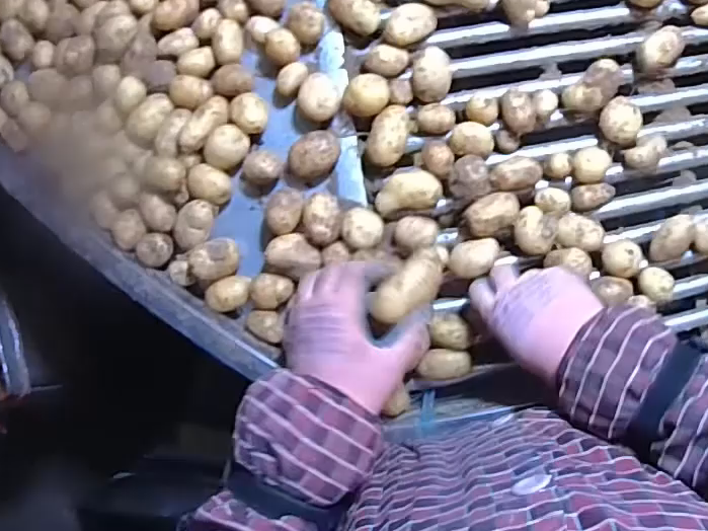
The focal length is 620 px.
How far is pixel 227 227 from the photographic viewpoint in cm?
58.5

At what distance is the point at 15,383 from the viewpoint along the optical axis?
771 mm

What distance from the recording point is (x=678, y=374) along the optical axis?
15.04 inches

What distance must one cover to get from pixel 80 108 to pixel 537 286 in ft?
1.56

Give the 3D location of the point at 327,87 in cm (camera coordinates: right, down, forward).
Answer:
(-2.6, -15.7, 54.4)

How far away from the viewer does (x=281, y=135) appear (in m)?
0.58

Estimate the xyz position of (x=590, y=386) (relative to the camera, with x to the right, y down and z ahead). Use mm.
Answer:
(156, 87, 400)

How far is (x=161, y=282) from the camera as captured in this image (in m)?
0.56

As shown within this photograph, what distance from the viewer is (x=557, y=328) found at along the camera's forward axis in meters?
0.45

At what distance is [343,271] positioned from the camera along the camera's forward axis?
449mm

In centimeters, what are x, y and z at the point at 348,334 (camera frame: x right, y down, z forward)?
(-0.5, 4.6, 41.7)

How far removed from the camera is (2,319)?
807mm

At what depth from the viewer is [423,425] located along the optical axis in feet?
1.72
